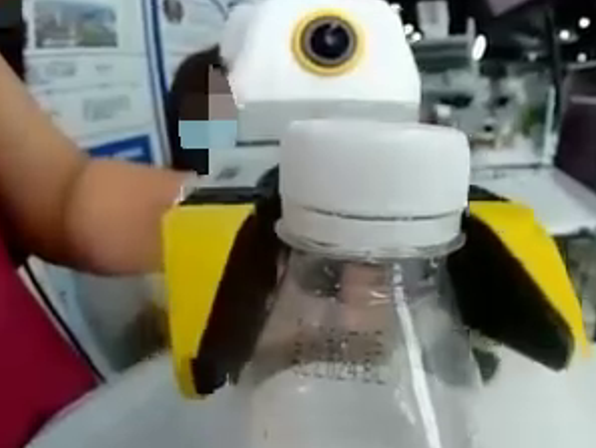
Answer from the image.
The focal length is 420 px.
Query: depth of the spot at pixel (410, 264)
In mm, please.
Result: About 70 mm from the camera.
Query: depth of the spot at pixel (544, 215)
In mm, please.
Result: About 547 mm from the camera.
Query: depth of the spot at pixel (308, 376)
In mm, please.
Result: About 71 mm from the camera.
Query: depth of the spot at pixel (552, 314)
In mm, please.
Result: About 74 mm from the camera.
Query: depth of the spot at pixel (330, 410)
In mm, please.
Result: About 68 mm from the camera.
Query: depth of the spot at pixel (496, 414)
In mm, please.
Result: About 368 mm from the camera.
